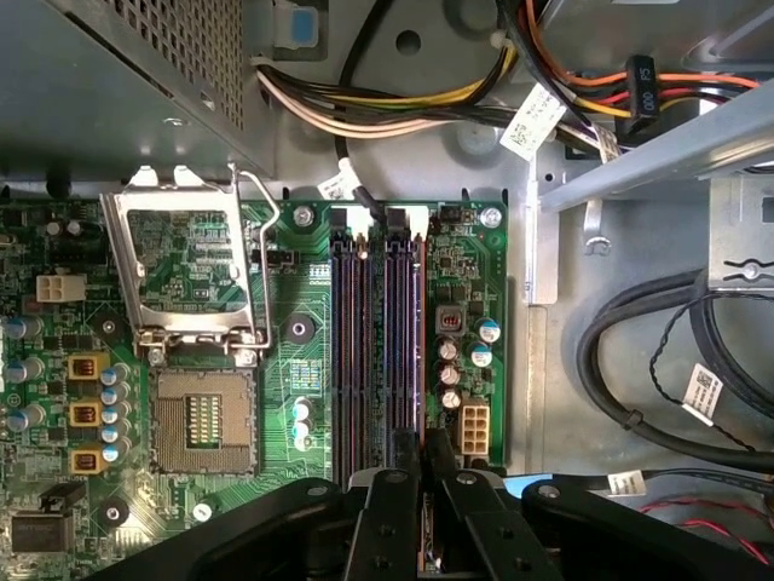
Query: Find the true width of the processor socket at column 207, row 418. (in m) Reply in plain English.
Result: Side to side, the width of the processor socket at column 207, row 418 is about 0.040 meters.
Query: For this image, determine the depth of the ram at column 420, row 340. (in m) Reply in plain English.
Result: The estimated depth of the ram at column 420, row 340 from the camera is 0.171 meters.
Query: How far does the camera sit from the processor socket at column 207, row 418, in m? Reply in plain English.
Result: The processor socket at column 207, row 418 is at a depth of 0.187 meters.
